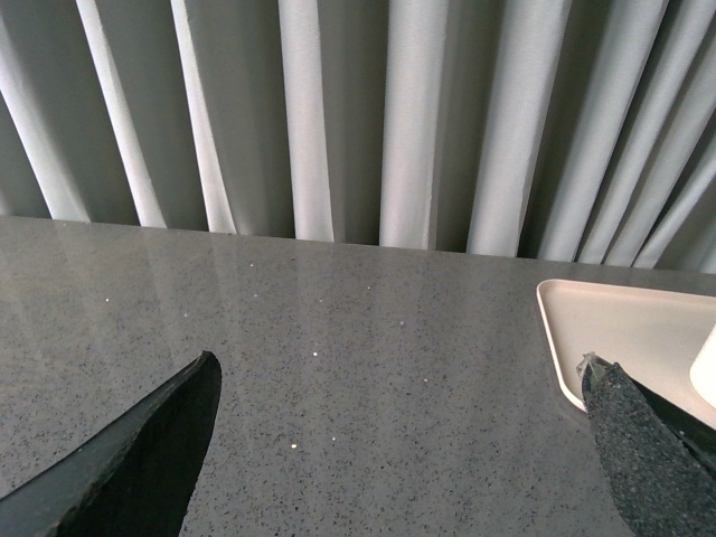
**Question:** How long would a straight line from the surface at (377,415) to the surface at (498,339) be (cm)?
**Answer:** 17.5 cm.

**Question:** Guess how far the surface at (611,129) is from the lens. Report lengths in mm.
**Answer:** 526 mm.

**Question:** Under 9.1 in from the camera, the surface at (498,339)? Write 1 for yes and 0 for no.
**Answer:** 0

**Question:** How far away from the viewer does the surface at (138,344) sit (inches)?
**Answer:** 18.8 in.

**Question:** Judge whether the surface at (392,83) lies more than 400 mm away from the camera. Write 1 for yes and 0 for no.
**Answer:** 1

